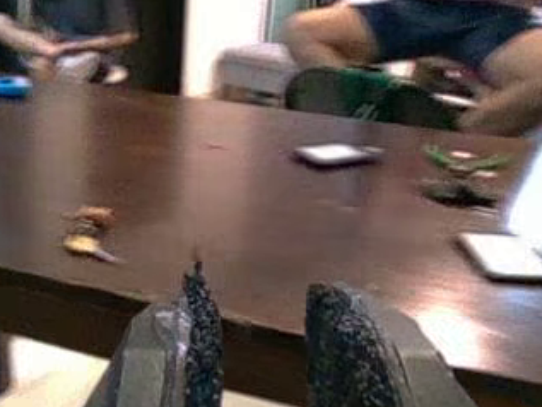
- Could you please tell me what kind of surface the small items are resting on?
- A dark brown tabletop.
- Check which of the spot at pixel (378, 163) and the spot at pixel (5, 82) is farther from the camera.
- the spot at pixel (5, 82)
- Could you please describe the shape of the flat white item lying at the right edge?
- It looks roughly rectangular, with part of it cut off by the edge of the photo.
- How far back from the lens is the spot at pixel (84, 243)? Measure in centimeters.
- ~52.4 cm
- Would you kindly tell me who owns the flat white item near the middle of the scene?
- Sorry, I can't tell from the photo.
- In this picture, how far from the camera is the spot at pixel (392, 146)? Measure in centimeters.
- ~95.9 cm
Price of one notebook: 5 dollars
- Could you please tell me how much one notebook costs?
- One notebook costs 5 dollars.
